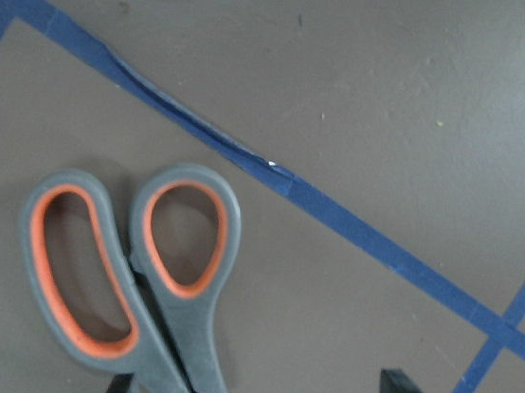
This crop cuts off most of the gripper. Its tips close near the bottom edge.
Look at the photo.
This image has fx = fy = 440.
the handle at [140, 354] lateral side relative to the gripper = Left
